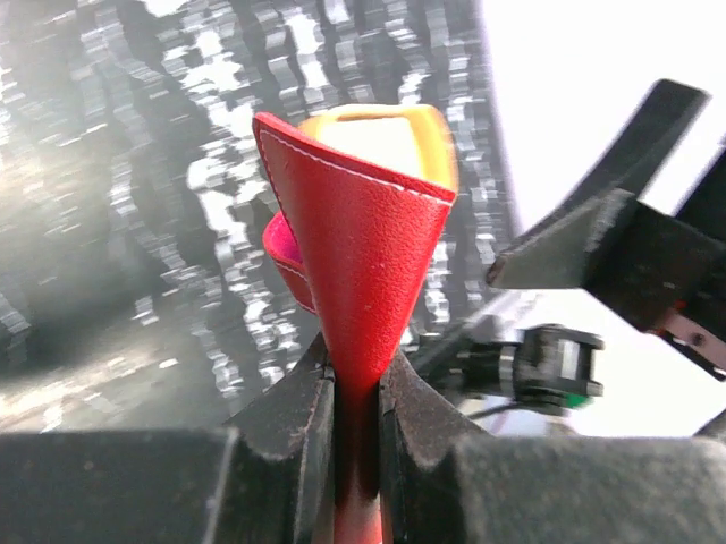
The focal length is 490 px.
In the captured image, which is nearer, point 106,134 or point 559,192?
point 106,134

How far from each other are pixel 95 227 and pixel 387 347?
0.740ft

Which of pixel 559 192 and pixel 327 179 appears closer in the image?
pixel 327 179

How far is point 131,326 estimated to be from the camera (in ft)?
0.915

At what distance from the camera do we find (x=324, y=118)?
14.49 inches

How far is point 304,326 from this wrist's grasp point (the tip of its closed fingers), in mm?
244

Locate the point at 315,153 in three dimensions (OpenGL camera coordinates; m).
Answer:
(-0.009, 0.023, -0.095)

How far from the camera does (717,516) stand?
0.096ft

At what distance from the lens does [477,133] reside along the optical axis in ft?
2.166

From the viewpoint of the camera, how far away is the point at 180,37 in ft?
1.037

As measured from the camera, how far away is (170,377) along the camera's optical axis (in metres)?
0.296

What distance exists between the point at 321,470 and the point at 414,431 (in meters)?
0.021

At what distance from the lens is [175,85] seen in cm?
31.1

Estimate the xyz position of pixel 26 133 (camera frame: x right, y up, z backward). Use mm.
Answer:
(-168, 69, -244)

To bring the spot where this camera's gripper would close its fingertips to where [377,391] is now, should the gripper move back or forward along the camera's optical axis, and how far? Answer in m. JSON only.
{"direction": "back", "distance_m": 0.041}

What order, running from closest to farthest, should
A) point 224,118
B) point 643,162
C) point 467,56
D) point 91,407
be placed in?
point 643,162, point 91,407, point 224,118, point 467,56

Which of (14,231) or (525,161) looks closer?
(14,231)

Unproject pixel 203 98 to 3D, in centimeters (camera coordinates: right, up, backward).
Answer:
(-10.6, 11.6, -32.7)

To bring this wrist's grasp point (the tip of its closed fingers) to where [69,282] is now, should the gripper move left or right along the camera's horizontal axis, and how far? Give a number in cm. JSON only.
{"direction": "left", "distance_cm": 15.2}

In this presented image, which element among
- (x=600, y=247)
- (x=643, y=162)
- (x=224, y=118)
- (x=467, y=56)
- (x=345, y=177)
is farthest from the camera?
(x=467, y=56)

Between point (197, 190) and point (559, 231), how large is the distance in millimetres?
224

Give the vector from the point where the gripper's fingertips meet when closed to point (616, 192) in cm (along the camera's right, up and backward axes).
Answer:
(11.2, 5.4, -6.2)

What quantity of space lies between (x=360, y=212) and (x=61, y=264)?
0.728 feet

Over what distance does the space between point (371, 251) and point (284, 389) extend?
3.2cm

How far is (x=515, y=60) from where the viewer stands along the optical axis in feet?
2.382

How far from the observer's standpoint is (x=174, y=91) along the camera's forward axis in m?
0.310

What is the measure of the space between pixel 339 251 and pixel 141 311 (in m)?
0.226
